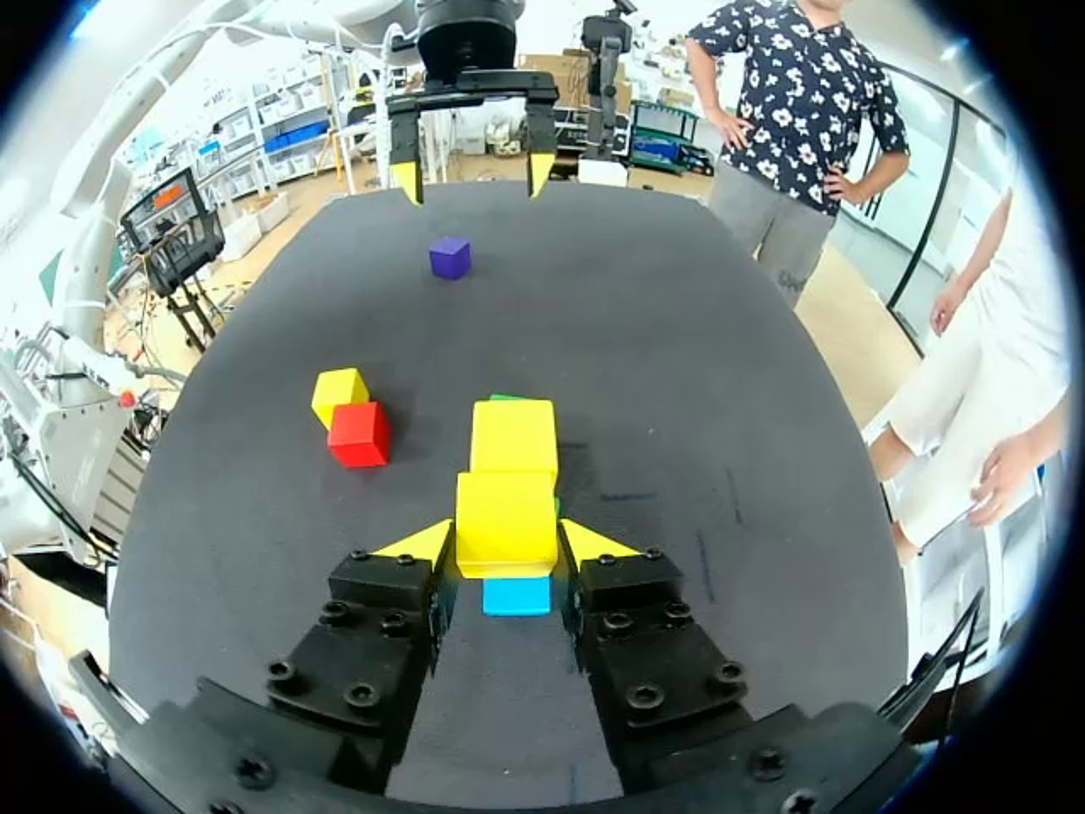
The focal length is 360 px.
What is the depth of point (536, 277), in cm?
34.1
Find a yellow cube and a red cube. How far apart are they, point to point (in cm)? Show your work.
Yellow cube: pixel (506, 518), depth ≈ 10.2 cm
Red cube: pixel (360, 436), depth ≈ 19.5 cm
Offset in the image plane ≈ 9.0 cm
Depth offset = 19.5 - 10.2 = 9.3 cm
Straight-line distance = √(offset in the image plane² + depth offset²) = √(9.0² + 9.3²) = 12.9 cm
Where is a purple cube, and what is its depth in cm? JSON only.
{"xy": [450, 255], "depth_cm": 31.9}
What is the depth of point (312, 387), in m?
0.255
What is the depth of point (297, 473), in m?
0.208
